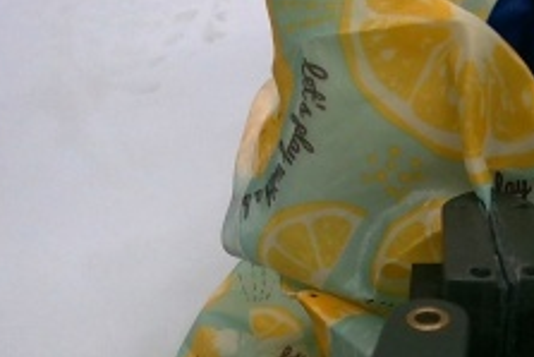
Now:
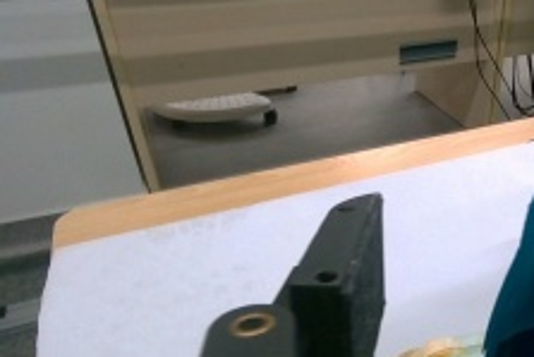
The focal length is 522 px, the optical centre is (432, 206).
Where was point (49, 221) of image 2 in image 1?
hidden
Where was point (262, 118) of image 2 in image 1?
out of view
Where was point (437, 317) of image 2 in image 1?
hidden
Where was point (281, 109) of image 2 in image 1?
out of view
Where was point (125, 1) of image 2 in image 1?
out of view
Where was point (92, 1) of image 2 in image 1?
out of view
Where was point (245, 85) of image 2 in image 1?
out of view
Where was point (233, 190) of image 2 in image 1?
out of view
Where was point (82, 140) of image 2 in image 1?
out of view
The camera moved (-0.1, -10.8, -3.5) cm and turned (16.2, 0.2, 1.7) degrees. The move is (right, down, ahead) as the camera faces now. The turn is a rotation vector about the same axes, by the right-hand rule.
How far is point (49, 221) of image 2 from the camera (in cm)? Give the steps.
In image 1: hidden, so can't triangulate
Depth by eye ≈ 136.5 cm
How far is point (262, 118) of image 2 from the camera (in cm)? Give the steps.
In image 1: out of view, so can't triangulate
Depth by eye ≈ 204.1 cm
